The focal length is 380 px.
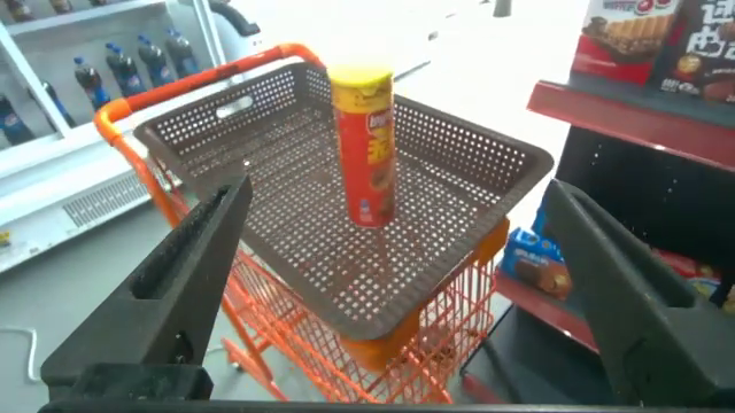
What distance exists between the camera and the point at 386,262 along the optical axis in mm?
464

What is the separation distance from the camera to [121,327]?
72 millimetres

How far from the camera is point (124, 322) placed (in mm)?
73

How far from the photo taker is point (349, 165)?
43.0 centimetres

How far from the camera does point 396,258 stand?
470 millimetres
